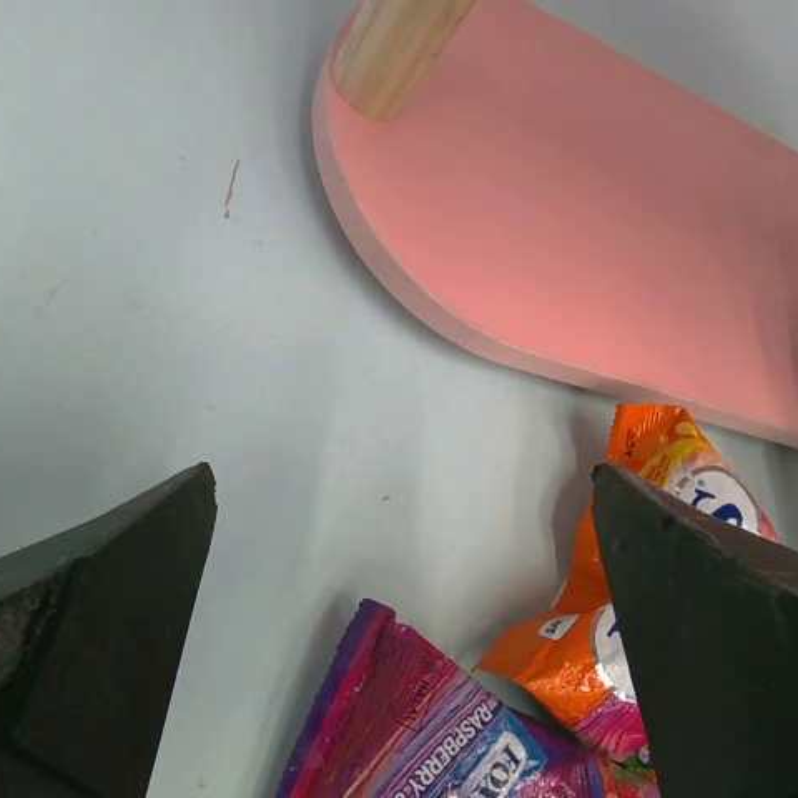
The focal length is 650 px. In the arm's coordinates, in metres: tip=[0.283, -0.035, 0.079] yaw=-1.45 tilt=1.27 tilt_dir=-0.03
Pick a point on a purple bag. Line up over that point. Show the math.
Purple bag: at (436, 732)
Spot straight below the gripper: (308, 528)
Gap right in the image: about 0.032 m
Gap up in the image: about -0.058 m
Image right, in the arm's axes = (cos(yaw), sin(yaw)) = (cos(-1.45), sin(-1.45)) = (0.121, -0.993)
Image up, in the arm's axes = (-sin(yaw), cos(yaw)) = (0.993, 0.121)
Move = gap right * image right + gap up * image up = 0.032 * (0.121, -0.993) + (-0.058) * (0.993, 0.121) = (-0.054, -0.039) m
New position = tip + move = (0.283, -0.035) + (-0.054, -0.039) = (0.229, -0.074) m
Length of the move = sqrt((-0.054)^2 + (-0.039)^2) = 0.067 m
Lined up before the move (within 0.02 m)? 0.067 >= 0.02, so no
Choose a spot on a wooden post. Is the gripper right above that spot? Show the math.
Wooden post: at (389, 47)
Spot straight below the gripper: (308, 528)
Gap right in the image: about 0.000 m
Gap up in the image: about 0.144 m
Image right, in the arm's axes = (cos(yaw), sin(yaw)) = (cos(-1.45), sin(-1.45)) = (0.121, -0.993)
Image up, in the arm's axes = (-sin(yaw), cos(yaw)) = (0.993, 0.121)
Move = gap right * image right + gap up * image up = 0.000 * (0.121, -0.993) + 0.144 * (0.993, 0.121) = (0.143, 0.017) m
New position = tip + move = (0.283, -0.035) + (0.143, 0.017) = (0.426, -0.018) m
Length of the move = sqrt(0.143^2 + 0.017^2) = 0.144 m
Lined up (within 0.02 m)? 0.144 >= 0.02, so no
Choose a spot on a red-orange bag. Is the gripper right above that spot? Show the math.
Red-orange bag: at (589, 659)
Spot straight below the gripper: (308, 528)
Gap right in the image: about 0.084 m
Gap up in the image: about -0.040 m
Image right, in the arm's axes = (cos(yaw), sin(yaw)) = (cos(-1.45), sin(-1.45)) = (0.121, -0.993)
Image up, in the arm's axes = (-sin(yaw), cos(yaw)) = (0.993, 0.121)
Move = gap right * image right + gap up * image up = 0.084 * (0.121, -0.993) + (-0.040) * (0.993, 0.121) = (-0.030, -0.088) m
New position = tip + move = (0.283, -0.035) + (-0.030, -0.088) = (0.253, -0.123) m
Length of the move = sqrt((-0.030)^2 + (-0.088)^2) = 0.093 m
Lined up (within 0.02 m)? 0.093 >= 0.02, so no
